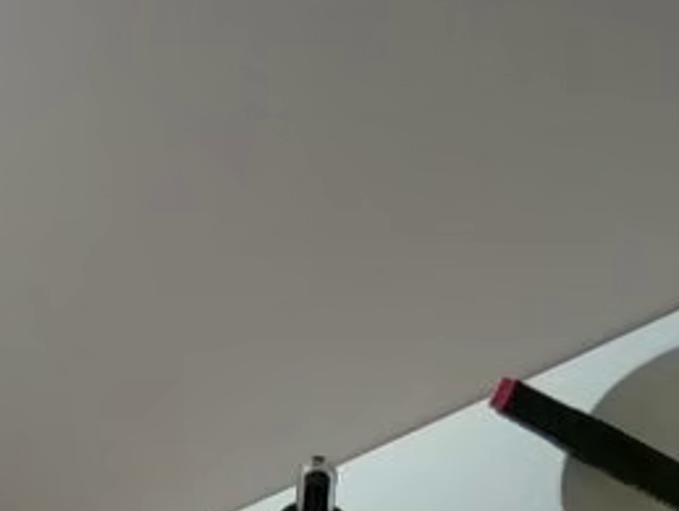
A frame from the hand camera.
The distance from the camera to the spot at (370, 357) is 67.3 cm.
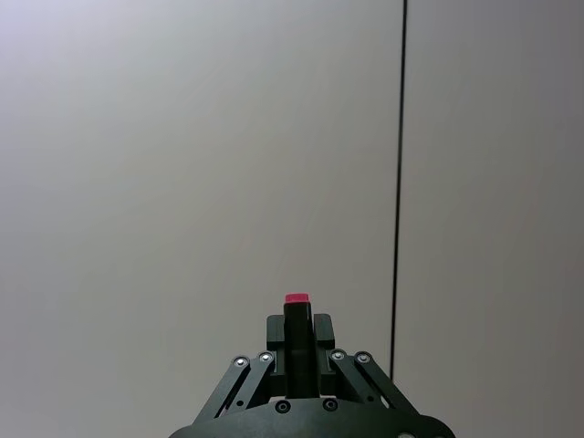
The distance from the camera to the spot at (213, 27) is 39.4 cm.
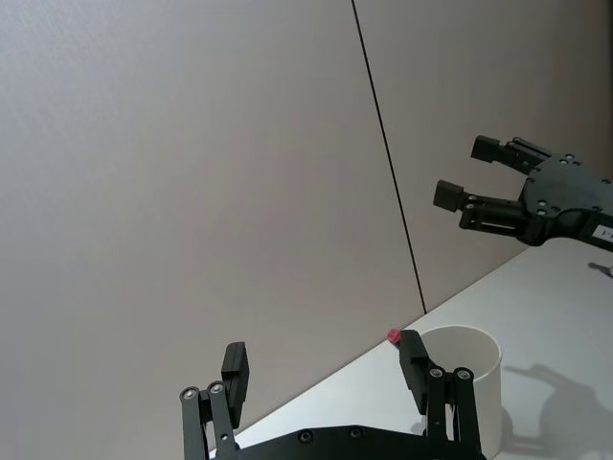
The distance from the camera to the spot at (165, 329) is 43.4 cm.
